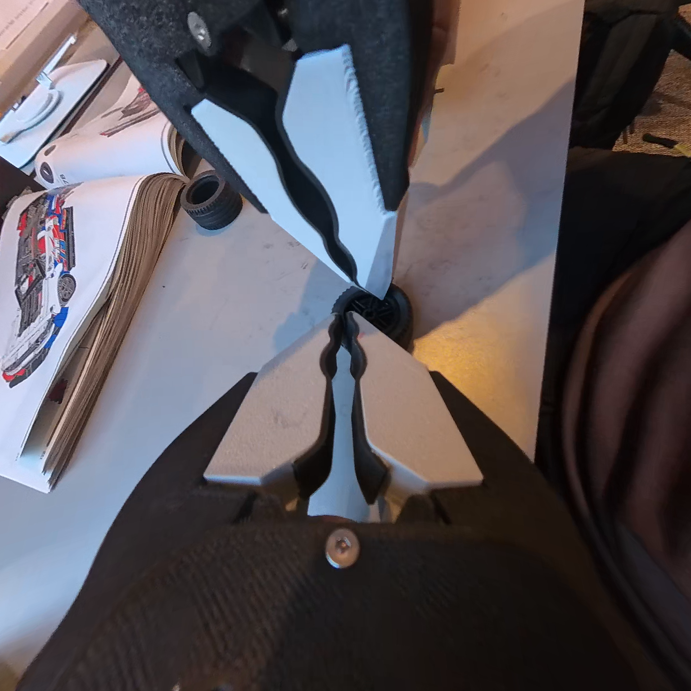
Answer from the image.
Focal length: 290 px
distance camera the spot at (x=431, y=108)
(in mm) 212 mm, roughly.
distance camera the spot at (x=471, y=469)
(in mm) 67 mm, roughly.
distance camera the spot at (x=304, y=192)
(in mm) 108 mm, roughly.
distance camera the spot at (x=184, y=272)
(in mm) 233 mm, roughly.
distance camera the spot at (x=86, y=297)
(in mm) 214 mm, roughly.
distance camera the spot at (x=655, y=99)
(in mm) 922 mm, roughly.
